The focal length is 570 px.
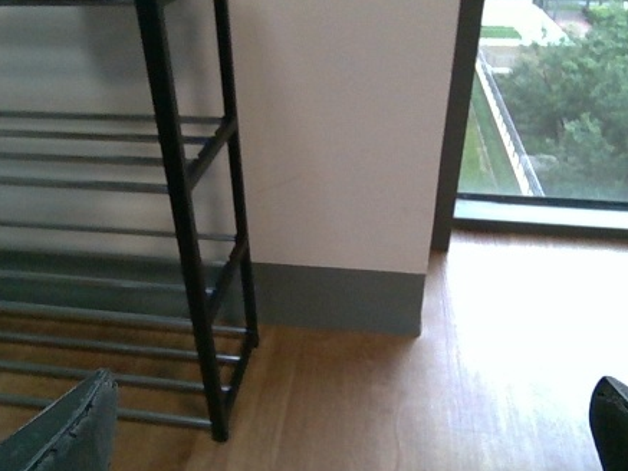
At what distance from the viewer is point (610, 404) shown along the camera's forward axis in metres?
0.093

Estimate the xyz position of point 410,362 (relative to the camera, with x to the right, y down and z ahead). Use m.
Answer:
(0.141, 0.186, 0.831)

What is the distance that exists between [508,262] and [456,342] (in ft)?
0.894

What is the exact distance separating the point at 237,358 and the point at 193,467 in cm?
18.1

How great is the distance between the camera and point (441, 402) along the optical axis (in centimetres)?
76.4

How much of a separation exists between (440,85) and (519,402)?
43.1 centimetres

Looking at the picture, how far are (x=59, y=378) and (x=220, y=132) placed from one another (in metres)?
0.467

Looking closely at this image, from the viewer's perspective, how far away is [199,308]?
0.612 metres

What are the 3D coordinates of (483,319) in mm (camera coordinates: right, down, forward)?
(272, 136, 917)

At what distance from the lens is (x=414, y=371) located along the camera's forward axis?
2.677 feet

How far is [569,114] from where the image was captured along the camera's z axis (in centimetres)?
116.6

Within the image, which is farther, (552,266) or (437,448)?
(552,266)

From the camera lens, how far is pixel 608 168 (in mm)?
1210

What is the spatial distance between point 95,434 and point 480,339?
849 millimetres

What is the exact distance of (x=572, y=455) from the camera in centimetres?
68.9

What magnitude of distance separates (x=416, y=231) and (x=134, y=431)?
48.2cm

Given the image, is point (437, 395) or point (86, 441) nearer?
point (86, 441)

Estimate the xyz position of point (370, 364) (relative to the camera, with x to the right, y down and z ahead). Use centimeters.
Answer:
(8.1, 18.7, 82.5)

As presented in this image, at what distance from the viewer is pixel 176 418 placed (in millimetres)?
731

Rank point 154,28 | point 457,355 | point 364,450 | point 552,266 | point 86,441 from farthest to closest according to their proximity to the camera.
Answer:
point 552,266
point 457,355
point 364,450
point 154,28
point 86,441

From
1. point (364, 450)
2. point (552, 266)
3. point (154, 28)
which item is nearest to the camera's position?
point (154, 28)

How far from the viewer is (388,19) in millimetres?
662
